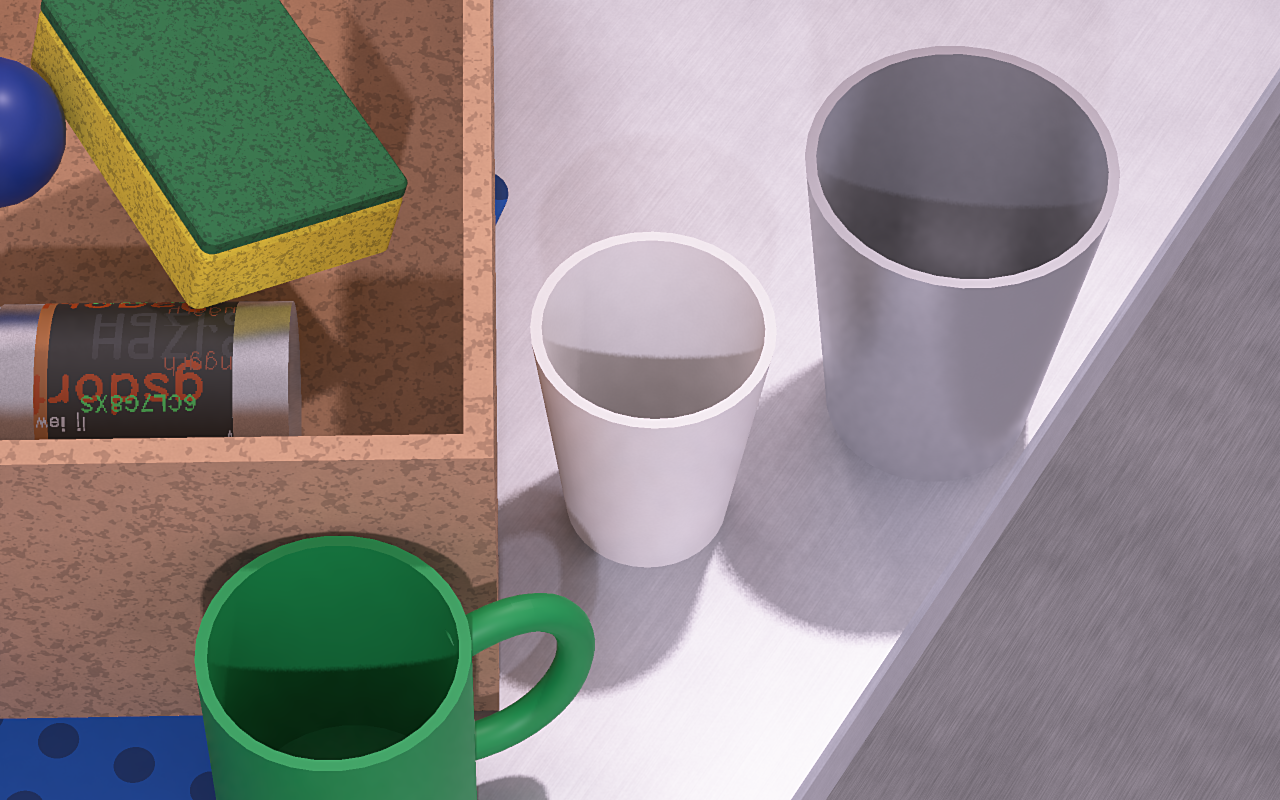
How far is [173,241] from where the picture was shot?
0.928 m

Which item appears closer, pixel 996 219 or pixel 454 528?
pixel 454 528

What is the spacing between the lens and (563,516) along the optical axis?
0.963 meters

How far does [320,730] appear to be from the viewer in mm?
916

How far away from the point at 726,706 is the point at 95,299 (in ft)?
0.747

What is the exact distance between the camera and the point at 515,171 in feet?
3.402

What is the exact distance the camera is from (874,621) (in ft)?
3.100

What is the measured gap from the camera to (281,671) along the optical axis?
88.4cm

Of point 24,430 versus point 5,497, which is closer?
point 5,497

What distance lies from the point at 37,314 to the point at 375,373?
0.106 meters

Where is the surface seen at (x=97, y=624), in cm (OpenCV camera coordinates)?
(-14.1, 5.8, 88.3)

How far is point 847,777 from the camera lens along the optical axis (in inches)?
74.19

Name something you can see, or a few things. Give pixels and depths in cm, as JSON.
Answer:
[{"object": "cup", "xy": [650, 362], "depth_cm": 95.4}]

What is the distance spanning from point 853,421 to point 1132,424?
1.092 metres

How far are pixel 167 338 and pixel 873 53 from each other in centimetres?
26.5

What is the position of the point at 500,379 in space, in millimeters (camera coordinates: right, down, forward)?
(-41, -6, 991)

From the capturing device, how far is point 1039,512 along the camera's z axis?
6.532ft

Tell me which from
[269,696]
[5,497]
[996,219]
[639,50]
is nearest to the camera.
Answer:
[5,497]
